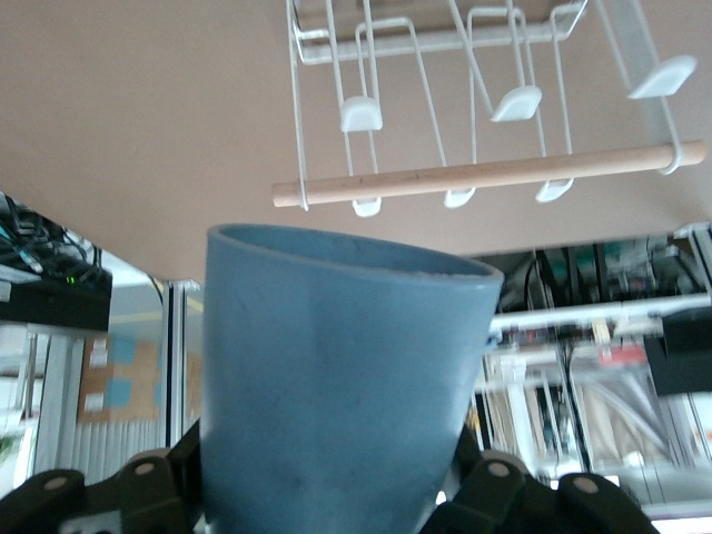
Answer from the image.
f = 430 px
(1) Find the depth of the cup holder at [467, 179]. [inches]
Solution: about 9.8in
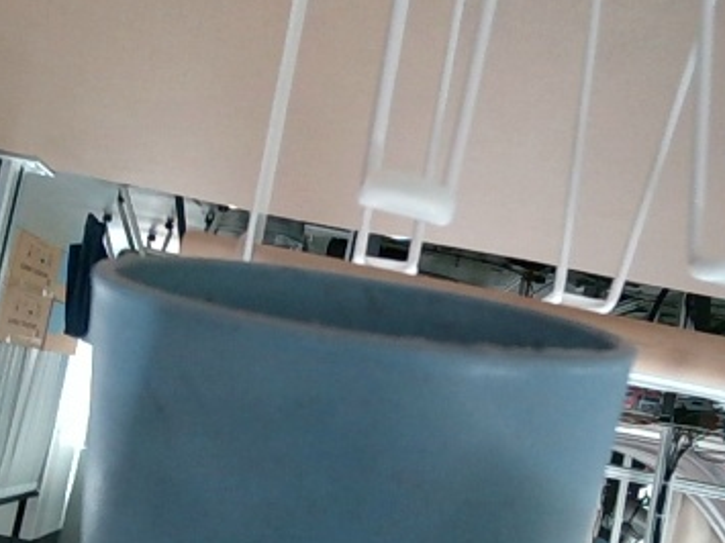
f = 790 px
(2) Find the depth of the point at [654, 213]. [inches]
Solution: about 25.3in
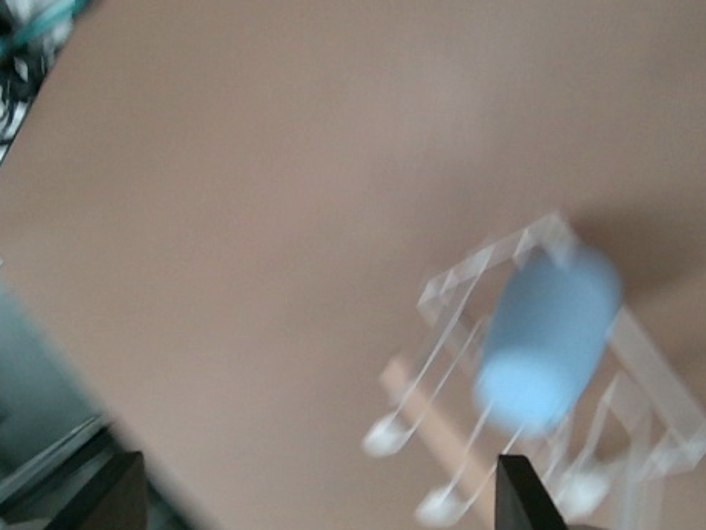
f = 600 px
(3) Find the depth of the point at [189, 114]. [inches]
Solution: about 22.5in
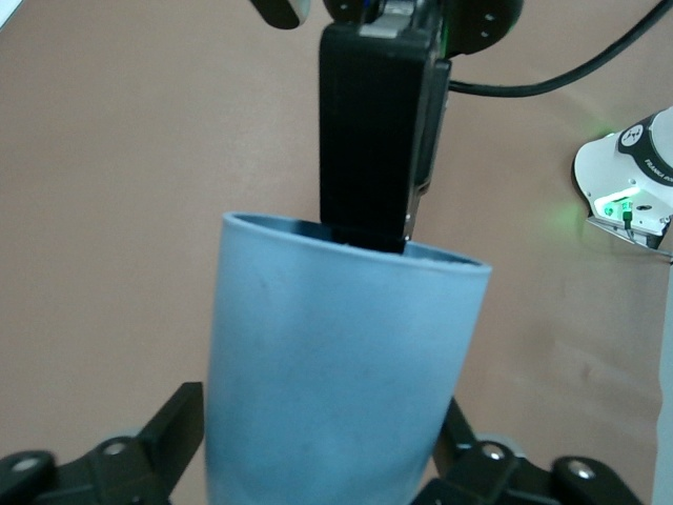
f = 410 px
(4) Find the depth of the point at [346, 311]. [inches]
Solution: about 3.3in
